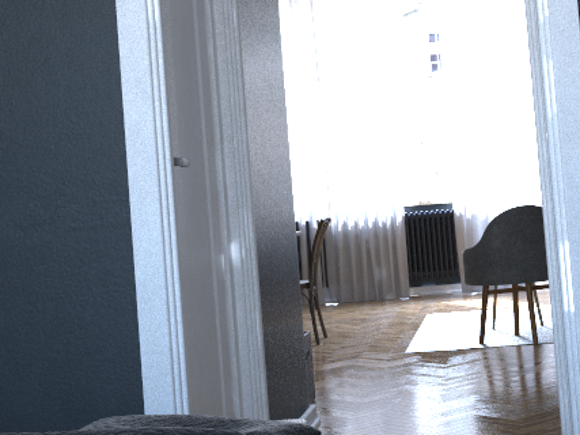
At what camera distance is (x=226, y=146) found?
4054 millimetres

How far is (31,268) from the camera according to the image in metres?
3.22

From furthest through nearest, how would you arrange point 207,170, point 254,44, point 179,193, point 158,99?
1. point 254,44
2. point 207,170
3. point 179,193
4. point 158,99

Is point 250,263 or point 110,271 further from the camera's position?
point 250,263

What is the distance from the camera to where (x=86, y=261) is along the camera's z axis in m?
3.20

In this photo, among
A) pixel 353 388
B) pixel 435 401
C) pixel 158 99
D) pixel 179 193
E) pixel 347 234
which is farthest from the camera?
pixel 347 234

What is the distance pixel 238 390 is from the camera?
4017mm

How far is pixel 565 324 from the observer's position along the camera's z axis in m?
2.98

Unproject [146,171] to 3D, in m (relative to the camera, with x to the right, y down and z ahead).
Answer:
(-0.36, -0.12, 3.13)

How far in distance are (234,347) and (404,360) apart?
2.96 m

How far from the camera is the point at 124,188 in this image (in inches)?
125

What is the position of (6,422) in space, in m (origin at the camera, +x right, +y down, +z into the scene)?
(-0.72, 0.52, 3.25)

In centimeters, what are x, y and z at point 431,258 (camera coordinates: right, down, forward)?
(124, 36, 1053)

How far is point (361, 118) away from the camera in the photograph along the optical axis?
10.6 metres

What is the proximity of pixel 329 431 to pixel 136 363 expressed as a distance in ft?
6.59

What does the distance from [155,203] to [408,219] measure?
7.57 metres

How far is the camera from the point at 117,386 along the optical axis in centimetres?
319

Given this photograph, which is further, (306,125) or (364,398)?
(306,125)

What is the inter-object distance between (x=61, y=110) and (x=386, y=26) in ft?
24.9

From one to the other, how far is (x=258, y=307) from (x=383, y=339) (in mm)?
3894

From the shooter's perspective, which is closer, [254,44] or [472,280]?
[254,44]

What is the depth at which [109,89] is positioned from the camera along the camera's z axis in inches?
125

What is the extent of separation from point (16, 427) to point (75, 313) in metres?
0.33
